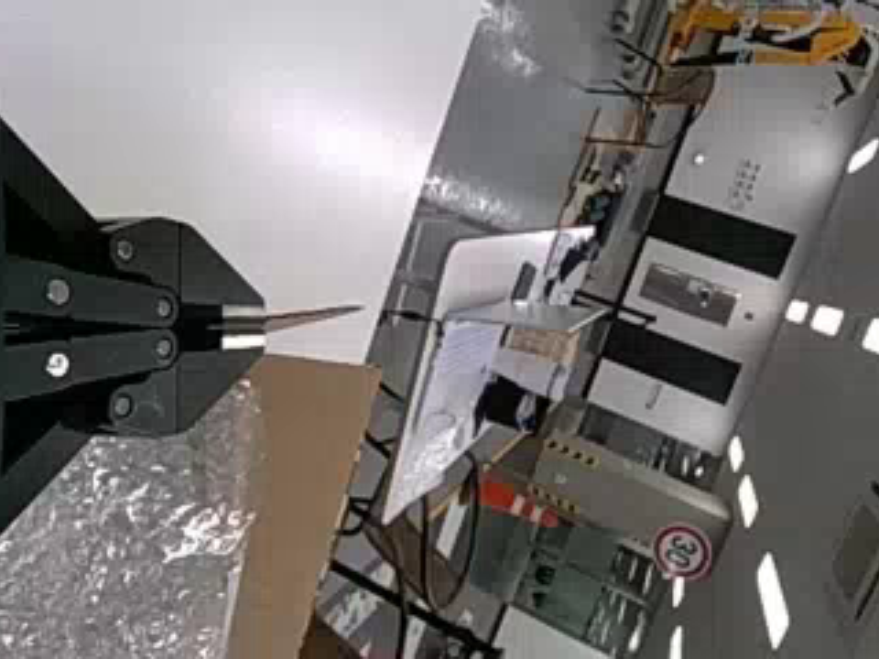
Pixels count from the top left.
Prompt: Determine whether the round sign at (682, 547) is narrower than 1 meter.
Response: Yep.

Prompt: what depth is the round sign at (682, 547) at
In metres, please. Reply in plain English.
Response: Its depth is about 4.65 meters.

